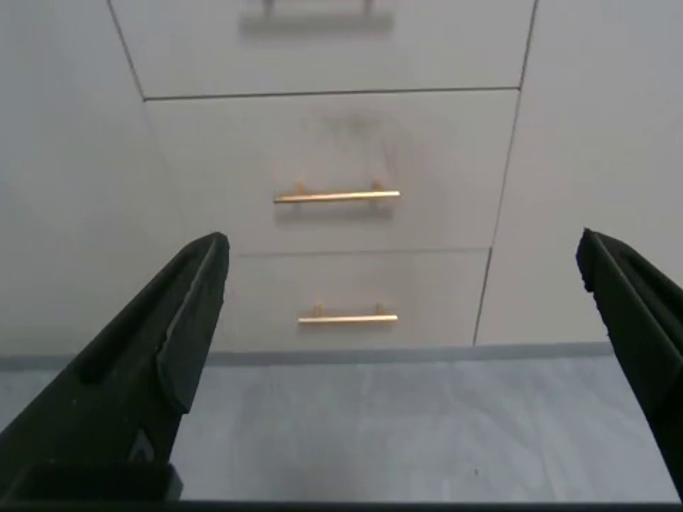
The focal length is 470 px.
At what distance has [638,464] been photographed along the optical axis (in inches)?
27.02

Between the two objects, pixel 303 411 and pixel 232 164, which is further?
pixel 303 411

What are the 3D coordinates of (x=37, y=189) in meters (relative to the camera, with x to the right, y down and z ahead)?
(-0.392, -0.086, 0.625)

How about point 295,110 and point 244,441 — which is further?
point 244,441

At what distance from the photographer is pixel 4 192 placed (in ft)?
2.070

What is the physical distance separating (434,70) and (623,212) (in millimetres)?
359

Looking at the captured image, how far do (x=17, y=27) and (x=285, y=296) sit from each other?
46.4 cm

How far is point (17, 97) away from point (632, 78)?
0.688 m

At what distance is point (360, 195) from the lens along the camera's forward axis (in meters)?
0.595

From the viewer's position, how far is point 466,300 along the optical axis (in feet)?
2.494

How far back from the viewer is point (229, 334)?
0.837 meters

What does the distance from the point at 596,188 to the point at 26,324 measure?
939 millimetres

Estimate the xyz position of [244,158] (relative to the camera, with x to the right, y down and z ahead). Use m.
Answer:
(-0.118, -0.120, 0.579)

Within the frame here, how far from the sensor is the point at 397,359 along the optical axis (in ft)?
2.795

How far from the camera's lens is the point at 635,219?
2.112 ft

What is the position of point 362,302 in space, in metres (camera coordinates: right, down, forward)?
(0.035, 0.076, 0.761)

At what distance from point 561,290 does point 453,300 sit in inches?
7.06

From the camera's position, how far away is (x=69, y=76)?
516 mm

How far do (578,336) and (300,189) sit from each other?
595 millimetres

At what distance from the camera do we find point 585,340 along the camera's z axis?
845mm
